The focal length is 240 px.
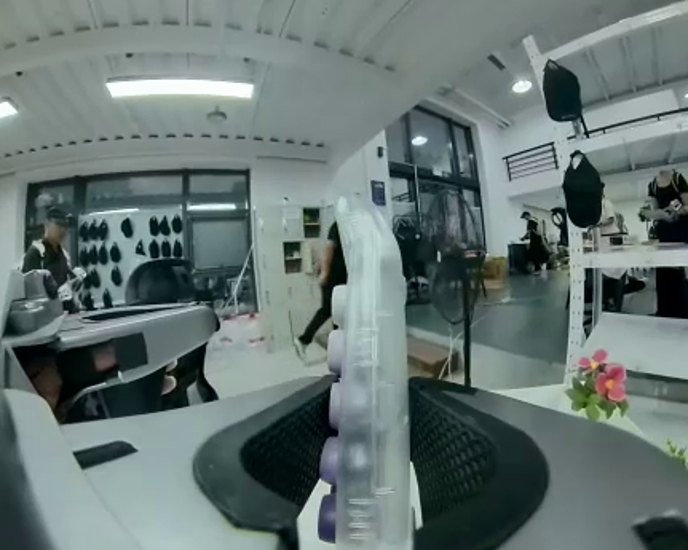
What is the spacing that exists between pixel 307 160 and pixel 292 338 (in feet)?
8.719

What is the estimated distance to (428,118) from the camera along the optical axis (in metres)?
5.084

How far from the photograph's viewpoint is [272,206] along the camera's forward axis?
2.939 m

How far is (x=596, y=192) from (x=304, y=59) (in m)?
2.118

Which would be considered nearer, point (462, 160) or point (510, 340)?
point (510, 340)

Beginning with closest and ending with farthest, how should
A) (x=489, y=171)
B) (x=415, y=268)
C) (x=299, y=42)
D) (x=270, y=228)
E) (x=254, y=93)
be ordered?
(x=299, y=42), (x=254, y=93), (x=270, y=228), (x=415, y=268), (x=489, y=171)

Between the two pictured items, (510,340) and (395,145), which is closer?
(510,340)

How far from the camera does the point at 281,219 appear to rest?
3.003 m

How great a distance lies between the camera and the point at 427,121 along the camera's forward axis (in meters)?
5.060

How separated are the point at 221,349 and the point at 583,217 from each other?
3.444 metres

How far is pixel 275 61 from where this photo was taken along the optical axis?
1494mm

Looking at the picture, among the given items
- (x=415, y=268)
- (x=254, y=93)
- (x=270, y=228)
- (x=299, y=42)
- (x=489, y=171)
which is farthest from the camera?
(x=489, y=171)

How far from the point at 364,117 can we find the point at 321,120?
56.2 cm

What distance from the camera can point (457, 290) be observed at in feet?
4.345

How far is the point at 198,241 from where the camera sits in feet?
10.507

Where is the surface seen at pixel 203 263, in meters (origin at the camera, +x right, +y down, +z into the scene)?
(-1.994, -0.140, 3.236)

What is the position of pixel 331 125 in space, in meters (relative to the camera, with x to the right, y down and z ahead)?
(-0.210, -1.993, 2.895)

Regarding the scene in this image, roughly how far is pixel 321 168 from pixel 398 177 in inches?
73.09

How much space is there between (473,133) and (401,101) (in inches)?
197.41

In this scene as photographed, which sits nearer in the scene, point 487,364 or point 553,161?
point 487,364

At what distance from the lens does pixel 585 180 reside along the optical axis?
52.2 cm

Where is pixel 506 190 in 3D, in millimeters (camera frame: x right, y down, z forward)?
(4604, -2400, 5701)

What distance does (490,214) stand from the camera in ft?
17.693
